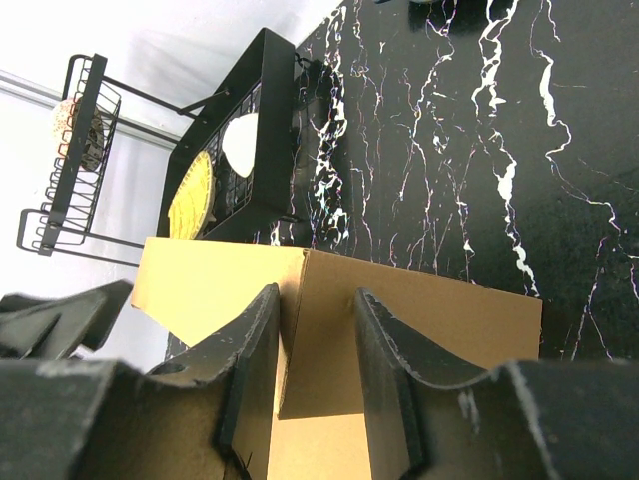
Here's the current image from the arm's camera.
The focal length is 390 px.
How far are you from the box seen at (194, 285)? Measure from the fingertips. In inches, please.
Approximately 4.1 in
